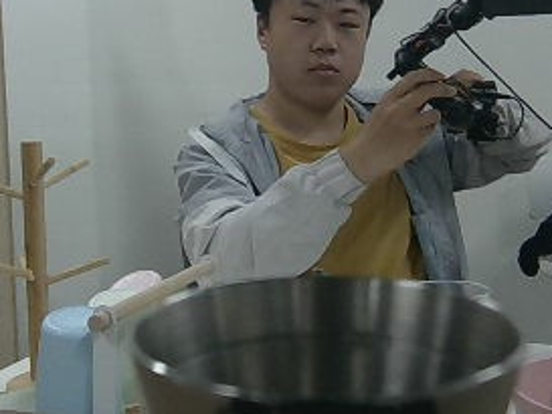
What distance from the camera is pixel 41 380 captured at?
0.75 m

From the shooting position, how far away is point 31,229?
1.07 m

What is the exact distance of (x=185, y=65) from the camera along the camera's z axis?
260.2 cm

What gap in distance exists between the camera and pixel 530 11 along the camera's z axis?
3.737 feet

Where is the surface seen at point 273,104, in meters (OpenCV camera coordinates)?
(-0.003, -0.160, 1.452)

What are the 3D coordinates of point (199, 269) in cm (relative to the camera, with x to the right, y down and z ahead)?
(-7.3, 5.9, 88.9)

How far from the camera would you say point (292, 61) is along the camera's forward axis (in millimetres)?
1367

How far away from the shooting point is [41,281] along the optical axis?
3.520ft

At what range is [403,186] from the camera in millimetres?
1445

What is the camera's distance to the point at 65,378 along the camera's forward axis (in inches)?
28.68

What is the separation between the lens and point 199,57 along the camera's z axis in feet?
8.50

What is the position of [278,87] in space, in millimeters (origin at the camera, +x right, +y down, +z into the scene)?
(3, -182, 1427)
